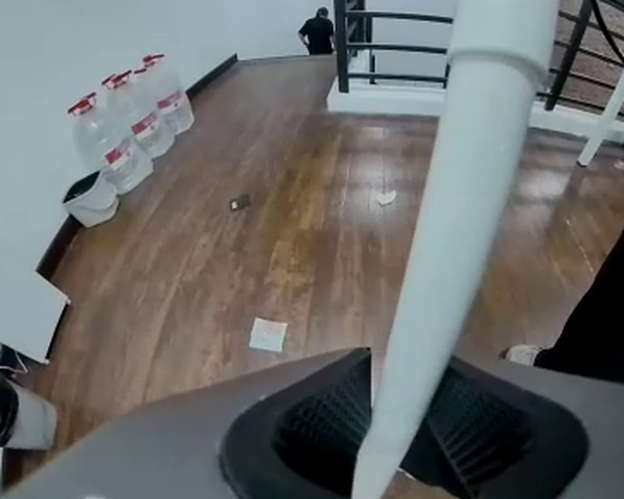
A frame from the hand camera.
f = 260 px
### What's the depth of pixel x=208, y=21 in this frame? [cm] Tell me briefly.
From the lens, pixel x=208, y=21 is about 189 cm away.

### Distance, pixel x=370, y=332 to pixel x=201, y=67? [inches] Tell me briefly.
The straight-line distance between pixel x=370, y=332 and pixel x=201, y=67 is 98 in.

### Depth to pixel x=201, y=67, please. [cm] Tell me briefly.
Pixel x=201, y=67 lies at roughly 202 cm from the camera.

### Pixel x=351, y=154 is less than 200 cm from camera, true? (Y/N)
Y

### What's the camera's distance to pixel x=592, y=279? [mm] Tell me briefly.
Pixel x=592, y=279 is at a depth of 613 mm.

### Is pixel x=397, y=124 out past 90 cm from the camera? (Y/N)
Y

